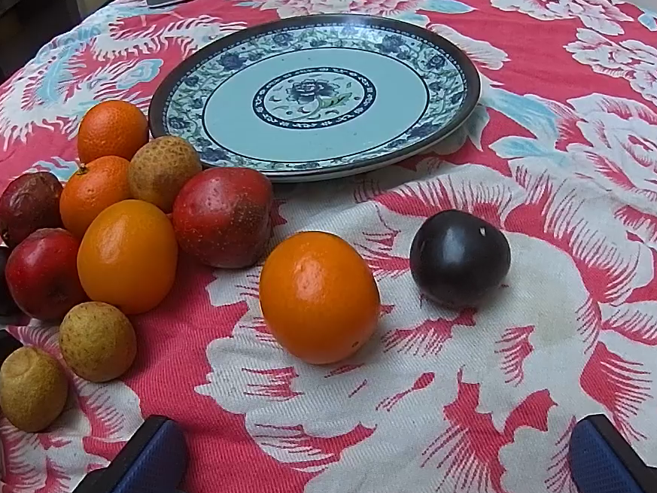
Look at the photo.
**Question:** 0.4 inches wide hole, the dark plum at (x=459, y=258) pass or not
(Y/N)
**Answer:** N

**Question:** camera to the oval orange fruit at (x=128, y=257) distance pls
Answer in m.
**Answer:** The depth is 0.117 metres.

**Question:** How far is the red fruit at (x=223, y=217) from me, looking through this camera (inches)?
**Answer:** The depth is 4.9 inches.

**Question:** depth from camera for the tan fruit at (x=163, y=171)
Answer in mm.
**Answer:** Around 130 millimetres.

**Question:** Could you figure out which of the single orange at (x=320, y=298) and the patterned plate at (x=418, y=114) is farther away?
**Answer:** I think the patterned plate.

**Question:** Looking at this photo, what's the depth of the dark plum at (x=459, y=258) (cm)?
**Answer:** Around 12.2 centimetres.

